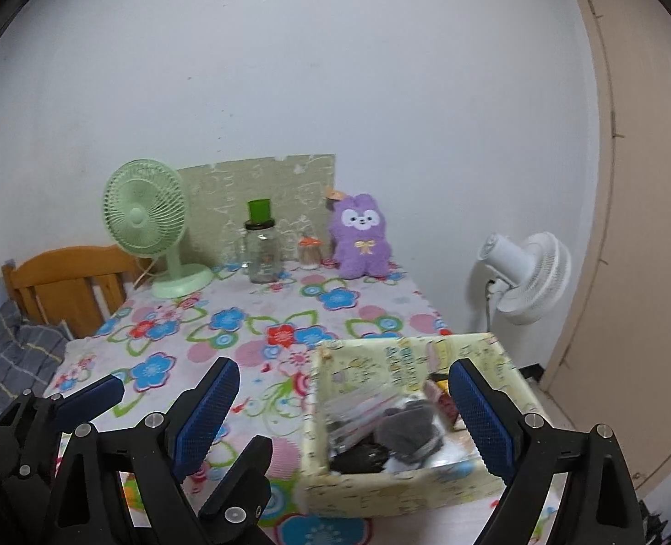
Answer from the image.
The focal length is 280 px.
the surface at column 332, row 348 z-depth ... 28 centimetres.
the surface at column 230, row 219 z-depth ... 73 centimetres.
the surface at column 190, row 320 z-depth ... 50 centimetres.
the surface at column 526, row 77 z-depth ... 60 centimetres.
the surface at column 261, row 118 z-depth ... 63 centimetres.
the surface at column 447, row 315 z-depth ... 92 centimetres.
